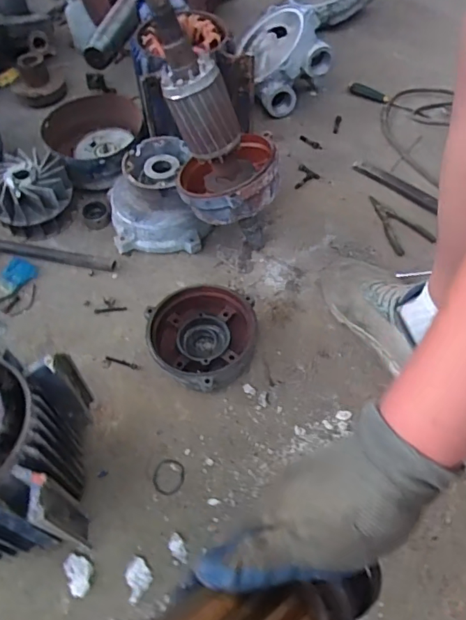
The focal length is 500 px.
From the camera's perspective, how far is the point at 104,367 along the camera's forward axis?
2.464 feet

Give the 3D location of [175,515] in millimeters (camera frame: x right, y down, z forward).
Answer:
(-73, 259, 631)

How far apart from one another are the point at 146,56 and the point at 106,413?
0.590 metres

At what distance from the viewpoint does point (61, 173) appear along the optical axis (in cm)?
84.9

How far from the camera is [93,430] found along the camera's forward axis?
27.22 inches

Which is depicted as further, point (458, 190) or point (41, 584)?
point (41, 584)

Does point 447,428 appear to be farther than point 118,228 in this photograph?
No

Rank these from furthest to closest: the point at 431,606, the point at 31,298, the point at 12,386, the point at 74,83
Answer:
the point at 74,83
the point at 31,298
the point at 431,606
the point at 12,386

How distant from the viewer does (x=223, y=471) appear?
659 mm

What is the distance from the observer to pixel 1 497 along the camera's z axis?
0.456 metres

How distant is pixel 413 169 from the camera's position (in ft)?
3.129

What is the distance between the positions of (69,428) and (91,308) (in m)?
0.251

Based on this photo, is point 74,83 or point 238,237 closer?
point 238,237

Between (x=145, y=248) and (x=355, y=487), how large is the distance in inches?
26.13

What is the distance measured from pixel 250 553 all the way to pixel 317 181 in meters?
0.796

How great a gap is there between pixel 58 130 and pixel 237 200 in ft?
1.547

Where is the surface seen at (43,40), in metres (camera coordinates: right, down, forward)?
(-0.442, -0.631, 1.167)

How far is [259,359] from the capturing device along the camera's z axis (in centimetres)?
75.3

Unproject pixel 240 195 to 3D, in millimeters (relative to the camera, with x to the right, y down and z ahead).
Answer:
(10, -164, 713)

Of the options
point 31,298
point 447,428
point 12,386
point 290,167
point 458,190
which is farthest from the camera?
point 290,167

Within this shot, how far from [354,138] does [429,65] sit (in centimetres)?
28.5

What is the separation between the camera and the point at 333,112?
1059 mm

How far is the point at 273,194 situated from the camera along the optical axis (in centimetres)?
75.8
